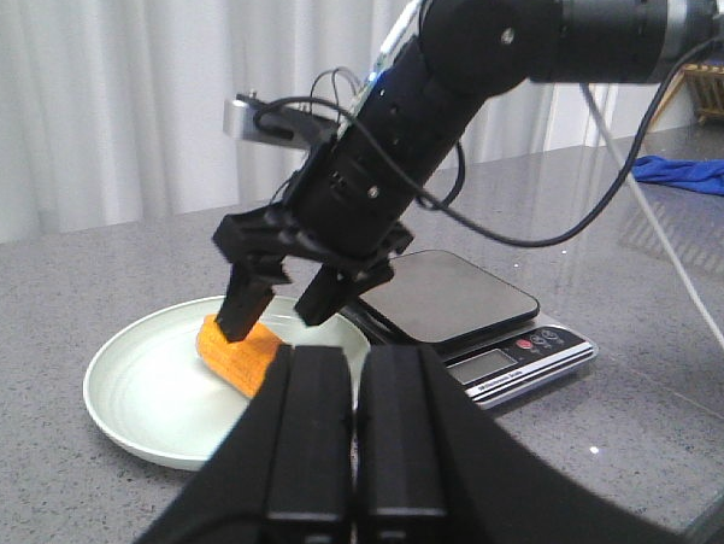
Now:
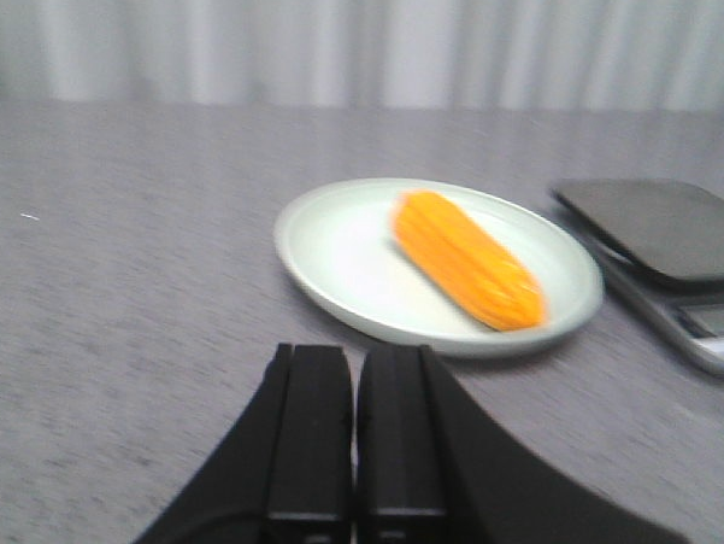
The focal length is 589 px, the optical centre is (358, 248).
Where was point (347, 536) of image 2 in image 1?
on the gripper
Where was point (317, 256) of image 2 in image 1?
[125, 398]
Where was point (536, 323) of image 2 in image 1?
hidden
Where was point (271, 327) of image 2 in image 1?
[85, 488]
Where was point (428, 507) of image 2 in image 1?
on the gripper
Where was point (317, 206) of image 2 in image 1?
[118, 347]
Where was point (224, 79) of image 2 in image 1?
[1, 218]
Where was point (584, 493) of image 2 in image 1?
on the gripper
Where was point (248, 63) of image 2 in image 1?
[26, 198]
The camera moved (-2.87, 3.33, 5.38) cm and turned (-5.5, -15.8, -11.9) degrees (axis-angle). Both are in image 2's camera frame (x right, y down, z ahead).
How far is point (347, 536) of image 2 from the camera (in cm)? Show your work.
In image 1: it moves with the camera, so can't triangulate
Depth by eye ≈ 7.4 cm
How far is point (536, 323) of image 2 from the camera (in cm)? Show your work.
In image 1: hidden, so can't triangulate
Depth by eye ≈ 32.1 cm
